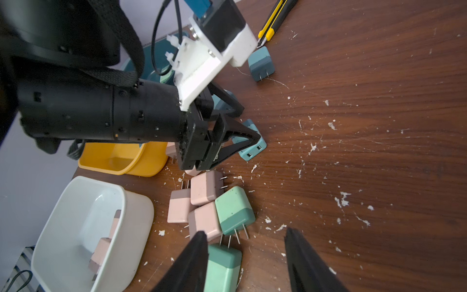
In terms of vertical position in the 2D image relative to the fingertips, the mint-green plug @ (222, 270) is further down.
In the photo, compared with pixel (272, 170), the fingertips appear lower.
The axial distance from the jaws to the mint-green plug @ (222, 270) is 4.8 cm.
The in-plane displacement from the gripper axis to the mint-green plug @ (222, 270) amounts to 2.2 cm to the left and 11.7 cm down.
